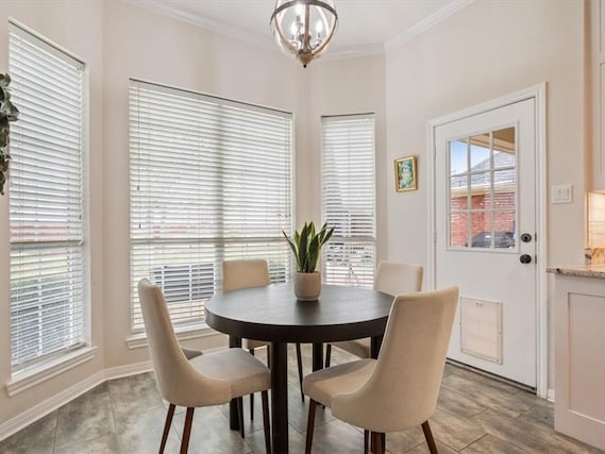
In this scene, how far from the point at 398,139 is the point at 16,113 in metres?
2.94

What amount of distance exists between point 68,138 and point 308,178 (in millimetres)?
2147

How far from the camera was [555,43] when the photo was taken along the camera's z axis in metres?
2.33

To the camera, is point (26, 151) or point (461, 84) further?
point (461, 84)

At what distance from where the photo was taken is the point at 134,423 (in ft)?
6.78

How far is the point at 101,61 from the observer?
2.67 metres

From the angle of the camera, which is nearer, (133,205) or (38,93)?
(38,93)

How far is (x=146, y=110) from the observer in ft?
9.52

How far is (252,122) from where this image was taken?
347cm

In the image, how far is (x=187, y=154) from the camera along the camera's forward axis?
311cm

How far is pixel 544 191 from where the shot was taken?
2.39m

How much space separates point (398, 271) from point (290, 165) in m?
1.74

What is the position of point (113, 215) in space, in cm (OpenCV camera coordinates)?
(-147, -9, 273)

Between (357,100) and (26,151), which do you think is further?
(357,100)

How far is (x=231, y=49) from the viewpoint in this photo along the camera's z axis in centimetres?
331

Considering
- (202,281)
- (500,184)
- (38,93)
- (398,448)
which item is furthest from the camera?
(202,281)

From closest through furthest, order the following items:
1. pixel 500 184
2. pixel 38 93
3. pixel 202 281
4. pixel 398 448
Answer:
1. pixel 398 448
2. pixel 38 93
3. pixel 500 184
4. pixel 202 281

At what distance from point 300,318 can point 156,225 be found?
189 cm

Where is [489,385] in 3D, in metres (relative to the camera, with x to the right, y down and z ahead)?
(1.35, 1.14, 2.59)

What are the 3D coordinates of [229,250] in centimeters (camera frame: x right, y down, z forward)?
(-70, 22, 334)

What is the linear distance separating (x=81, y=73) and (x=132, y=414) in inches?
92.9

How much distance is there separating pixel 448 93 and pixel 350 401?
8.72 feet

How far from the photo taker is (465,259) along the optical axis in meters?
2.90
